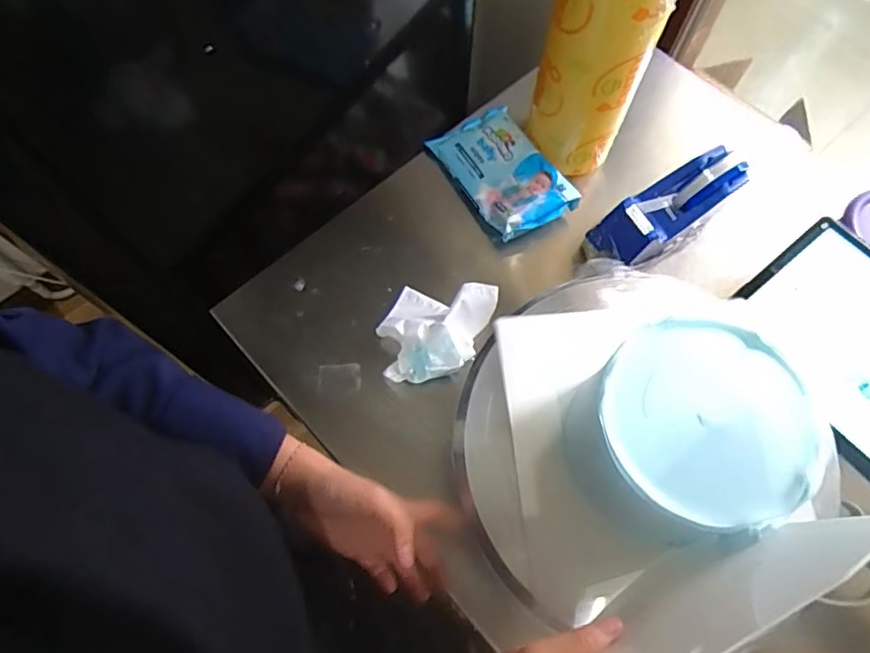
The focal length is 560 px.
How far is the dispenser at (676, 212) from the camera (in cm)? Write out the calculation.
Edge pixels: (589, 258), (726, 147)
Actual size ≈ 18.6 cm
Size in the image = √((726 - 589)² + (258 - 147)²) = 176 px
Depth = focal length × actual size / size in the image = 560 × 18.6 / 176 = 59.2 cm
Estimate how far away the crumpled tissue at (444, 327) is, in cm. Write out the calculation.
Edge pixels: (376, 328), (485, 327)
Actual size ≈ 11.5 cm
Size in the image = √((485 - 376)² + (328 - 327)²) = 109 px
Depth = focal length × actual size / size in the image = 560 × 11.5 / 109 = 59.1 cm
